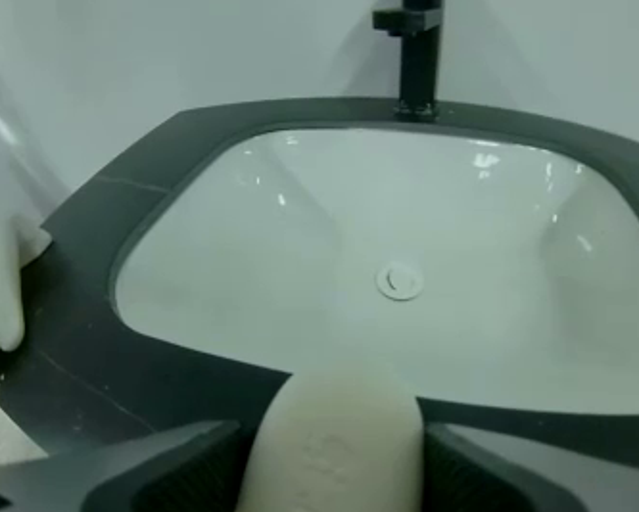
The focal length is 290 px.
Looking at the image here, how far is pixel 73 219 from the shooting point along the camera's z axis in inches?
9.85

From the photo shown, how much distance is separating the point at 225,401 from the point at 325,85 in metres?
0.398

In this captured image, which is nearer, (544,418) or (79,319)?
(544,418)

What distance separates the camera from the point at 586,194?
229mm

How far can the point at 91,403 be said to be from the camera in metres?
0.119

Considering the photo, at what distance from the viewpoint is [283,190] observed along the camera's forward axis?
33.7 centimetres

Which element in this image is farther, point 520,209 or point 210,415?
point 520,209

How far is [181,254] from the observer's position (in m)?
0.217

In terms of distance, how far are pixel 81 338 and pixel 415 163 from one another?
1.105ft

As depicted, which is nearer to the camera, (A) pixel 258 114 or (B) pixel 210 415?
(B) pixel 210 415

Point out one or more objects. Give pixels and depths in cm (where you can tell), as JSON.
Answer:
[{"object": "black tap", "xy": [413, 25], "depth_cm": 17.4}, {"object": "white rectangular basin", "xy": [524, 342]}]

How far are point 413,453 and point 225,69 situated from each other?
1.594 ft

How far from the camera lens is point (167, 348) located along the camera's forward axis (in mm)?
137

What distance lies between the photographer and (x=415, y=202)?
1.027 feet

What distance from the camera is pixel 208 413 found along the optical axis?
11.0 cm

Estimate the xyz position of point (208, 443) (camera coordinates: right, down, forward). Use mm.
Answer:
(-31, 51, 68)

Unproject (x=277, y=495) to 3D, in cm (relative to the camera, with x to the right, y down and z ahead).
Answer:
(-1.3, 6.9, 6.8)

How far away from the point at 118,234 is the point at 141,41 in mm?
369
